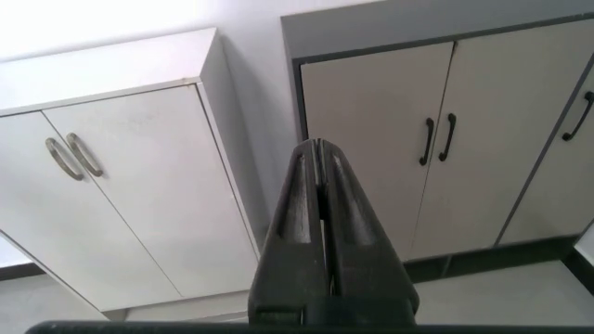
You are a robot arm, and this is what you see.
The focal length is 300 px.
1. For this image, determine the depth of the surface at (x=280, y=13). Report lengths in centimetres. Return JSON.
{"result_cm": 67.7}
2. What is the distance between the camera and the surface at (x=36, y=45)? Report lengths in centimetres. Return JSON.
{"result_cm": 64.2}
3. How far is the surface at (x=119, y=39) from where the picture was taken? Report lengths in centimetres. Return JSON.
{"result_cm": 65.6}
4. Now find how far the surface at (x=351, y=147) is from the surface at (x=32, y=23). Report lengths in centimetres. Return JSON.
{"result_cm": 70.6}
5. If I'm looking through this camera, how far away is the surface at (x=107, y=19)? Report lengths in centimetres. Return JSON.
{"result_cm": 63.3}
6. Find the depth of the surface at (x=351, y=147). Report lengths in centimetres. Return JSON.
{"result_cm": 62.9}
7. From this vantage point, how far off is the surface at (x=32, y=23)? Report lengths in centimetres. Return JSON.
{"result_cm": 61.9}
